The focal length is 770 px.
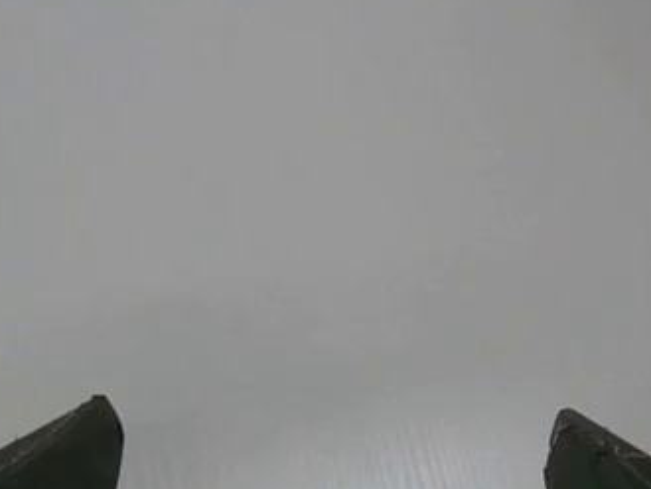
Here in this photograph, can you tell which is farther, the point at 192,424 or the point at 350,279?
the point at 350,279

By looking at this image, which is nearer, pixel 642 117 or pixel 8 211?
pixel 8 211

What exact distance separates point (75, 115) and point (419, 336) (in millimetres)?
169

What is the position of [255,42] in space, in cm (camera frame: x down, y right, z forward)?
(-9.4, -3.3, 37.7)

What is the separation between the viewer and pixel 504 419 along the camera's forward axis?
0.313 metres

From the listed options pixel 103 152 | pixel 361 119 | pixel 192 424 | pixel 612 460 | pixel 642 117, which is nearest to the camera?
pixel 612 460

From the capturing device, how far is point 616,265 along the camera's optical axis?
1.217 ft

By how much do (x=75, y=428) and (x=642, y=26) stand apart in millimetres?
437

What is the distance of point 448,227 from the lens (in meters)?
0.354

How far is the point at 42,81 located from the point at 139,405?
14.6 cm

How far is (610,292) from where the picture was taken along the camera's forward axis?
361mm

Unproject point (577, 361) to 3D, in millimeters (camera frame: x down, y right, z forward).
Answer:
(52, 112, 337)

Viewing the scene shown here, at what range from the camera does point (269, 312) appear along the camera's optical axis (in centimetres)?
30.8

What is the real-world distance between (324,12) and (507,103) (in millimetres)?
104

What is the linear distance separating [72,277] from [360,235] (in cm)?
12.0

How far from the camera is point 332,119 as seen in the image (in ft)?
1.202

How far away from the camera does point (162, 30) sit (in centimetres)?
36.6

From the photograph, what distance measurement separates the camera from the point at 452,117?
38.8 cm

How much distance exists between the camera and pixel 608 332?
35.0 cm

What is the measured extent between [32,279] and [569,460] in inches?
8.74

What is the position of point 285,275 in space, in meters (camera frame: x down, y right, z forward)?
(0.013, -0.016, 0.319)

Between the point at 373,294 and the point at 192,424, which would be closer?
the point at 192,424

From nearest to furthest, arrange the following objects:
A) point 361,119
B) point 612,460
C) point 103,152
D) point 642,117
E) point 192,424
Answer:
1. point 612,460
2. point 192,424
3. point 103,152
4. point 361,119
5. point 642,117
